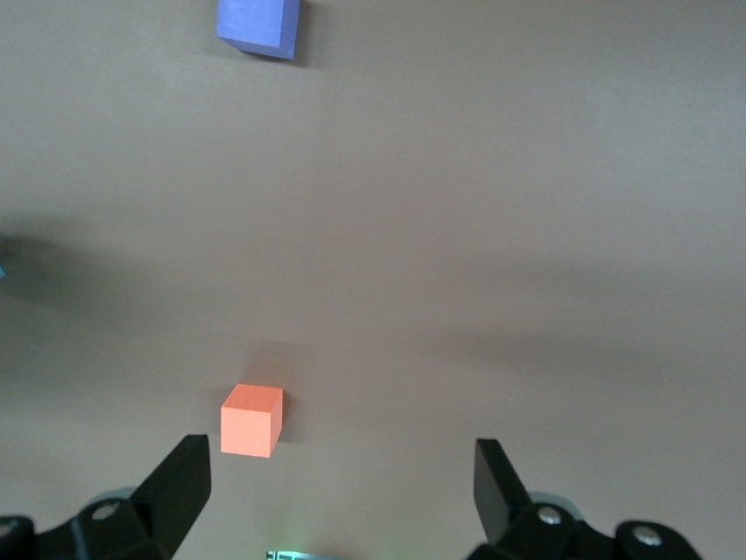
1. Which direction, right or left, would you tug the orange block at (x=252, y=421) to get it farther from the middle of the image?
left
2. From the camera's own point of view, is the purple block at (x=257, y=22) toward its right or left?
left
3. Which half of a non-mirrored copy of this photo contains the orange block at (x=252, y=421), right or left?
left
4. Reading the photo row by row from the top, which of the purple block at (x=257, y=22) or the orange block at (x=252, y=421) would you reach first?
the purple block
